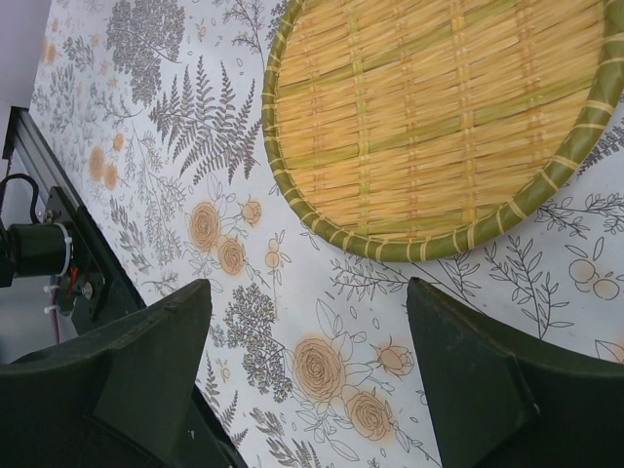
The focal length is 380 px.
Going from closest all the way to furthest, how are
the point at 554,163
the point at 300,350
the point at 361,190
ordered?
the point at 554,163 < the point at 361,190 < the point at 300,350

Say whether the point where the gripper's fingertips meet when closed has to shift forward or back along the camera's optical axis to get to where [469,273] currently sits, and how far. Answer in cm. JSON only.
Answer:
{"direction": "forward", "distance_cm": 3.4}

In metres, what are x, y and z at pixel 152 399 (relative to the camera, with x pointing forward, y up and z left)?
(0.095, -0.040, 0.040)

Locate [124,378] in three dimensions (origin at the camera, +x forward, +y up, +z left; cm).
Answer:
(8.1, -3.0, 4.0)

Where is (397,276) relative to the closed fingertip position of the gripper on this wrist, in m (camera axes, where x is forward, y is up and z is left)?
(0.057, -0.001, -0.047)

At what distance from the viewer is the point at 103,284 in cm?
41.5

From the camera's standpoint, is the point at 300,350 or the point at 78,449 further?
the point at 300,350

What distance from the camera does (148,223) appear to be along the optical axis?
364 mm

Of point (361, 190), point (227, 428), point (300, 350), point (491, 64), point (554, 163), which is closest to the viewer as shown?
point (554, 163)

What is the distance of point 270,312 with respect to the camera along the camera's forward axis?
26.6 cm

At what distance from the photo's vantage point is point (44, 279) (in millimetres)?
544

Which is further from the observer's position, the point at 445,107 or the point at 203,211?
the point at 203,211

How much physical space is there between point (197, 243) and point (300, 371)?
13.9cm

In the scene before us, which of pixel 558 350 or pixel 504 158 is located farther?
pixel 504 158

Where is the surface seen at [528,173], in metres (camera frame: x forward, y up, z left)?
(0.150, 0.026, -0.085)

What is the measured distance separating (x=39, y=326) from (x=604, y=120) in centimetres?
67.8

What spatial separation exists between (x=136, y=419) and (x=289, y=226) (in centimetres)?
17.7

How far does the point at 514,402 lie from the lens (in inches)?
2.74

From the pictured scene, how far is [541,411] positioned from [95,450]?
0.080 meters

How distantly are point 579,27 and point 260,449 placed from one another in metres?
0.298

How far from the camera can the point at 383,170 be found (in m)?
0.198

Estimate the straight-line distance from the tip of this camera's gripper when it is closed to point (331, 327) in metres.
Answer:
0.092

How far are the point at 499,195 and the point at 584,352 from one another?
73mm

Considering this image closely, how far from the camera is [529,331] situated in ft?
0.550

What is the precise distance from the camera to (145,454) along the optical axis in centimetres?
9.1

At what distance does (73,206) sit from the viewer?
1.591 ft

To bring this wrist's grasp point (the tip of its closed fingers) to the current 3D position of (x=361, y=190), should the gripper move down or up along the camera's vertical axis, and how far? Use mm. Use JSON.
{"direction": "up", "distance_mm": 44}
